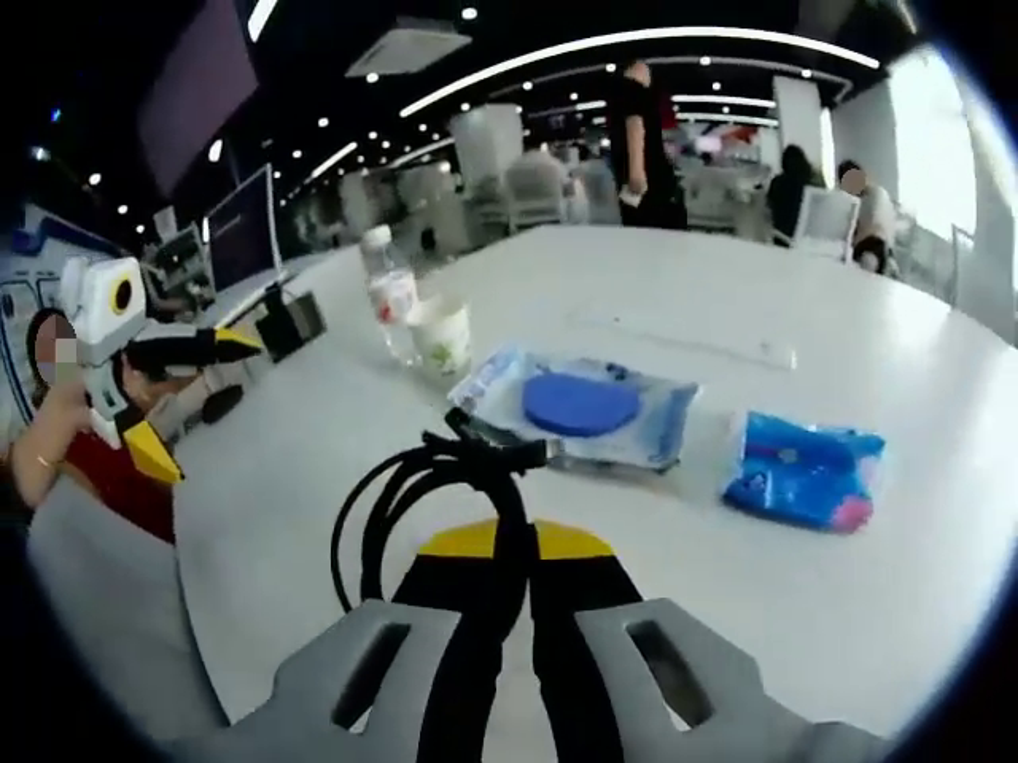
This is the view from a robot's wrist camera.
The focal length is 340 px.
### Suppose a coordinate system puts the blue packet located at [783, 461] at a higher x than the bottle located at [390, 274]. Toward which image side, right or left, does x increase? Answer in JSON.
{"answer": "right"}

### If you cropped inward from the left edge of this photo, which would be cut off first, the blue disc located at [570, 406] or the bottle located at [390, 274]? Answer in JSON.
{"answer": "the bottle"}

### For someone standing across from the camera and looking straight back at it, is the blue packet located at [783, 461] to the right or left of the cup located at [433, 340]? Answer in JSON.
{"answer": "left"}

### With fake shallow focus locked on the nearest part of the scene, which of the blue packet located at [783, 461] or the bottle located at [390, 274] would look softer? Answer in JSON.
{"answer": "the bottle"}

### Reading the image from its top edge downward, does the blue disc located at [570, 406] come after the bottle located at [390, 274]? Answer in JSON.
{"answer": "yes"}

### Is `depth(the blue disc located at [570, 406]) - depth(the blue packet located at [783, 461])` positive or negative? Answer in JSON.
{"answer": "positive"}

